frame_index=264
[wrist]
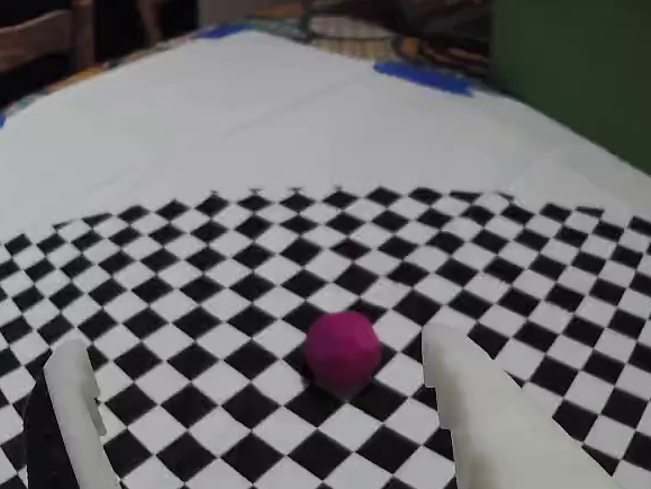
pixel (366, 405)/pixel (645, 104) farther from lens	Pixel (645, 104)
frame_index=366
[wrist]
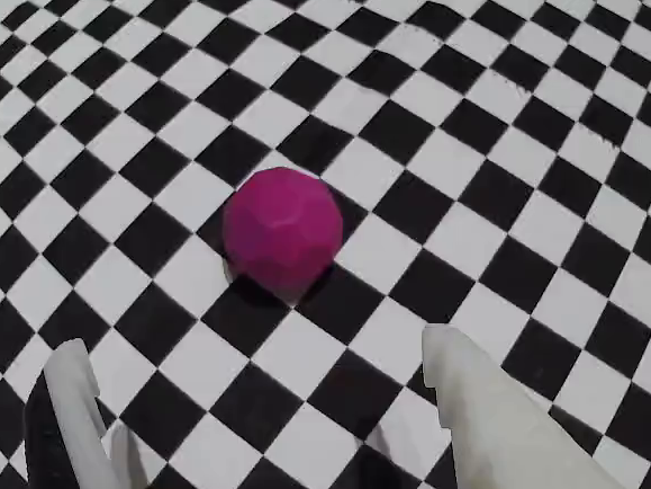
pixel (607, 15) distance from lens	9.6 inches
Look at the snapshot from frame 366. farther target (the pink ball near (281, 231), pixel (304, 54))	Pixel (304, 54)
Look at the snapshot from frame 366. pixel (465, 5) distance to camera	9.5 inches
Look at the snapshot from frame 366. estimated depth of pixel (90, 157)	8.2 inches
